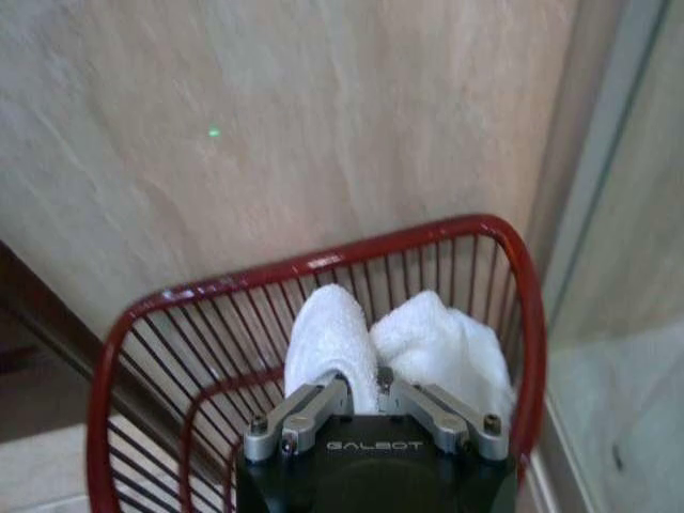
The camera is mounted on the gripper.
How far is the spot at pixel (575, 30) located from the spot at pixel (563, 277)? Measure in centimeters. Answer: Roughly 19.0 cm.
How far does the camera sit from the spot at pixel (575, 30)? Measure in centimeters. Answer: Roughly 25.4 cm.
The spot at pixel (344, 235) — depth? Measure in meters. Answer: Roughly 0.355 m.
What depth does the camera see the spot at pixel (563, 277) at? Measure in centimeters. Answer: Roughly 36.7 cm.
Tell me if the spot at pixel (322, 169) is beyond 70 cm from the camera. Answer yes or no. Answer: No.
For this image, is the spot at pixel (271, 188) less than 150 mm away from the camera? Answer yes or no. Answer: No.
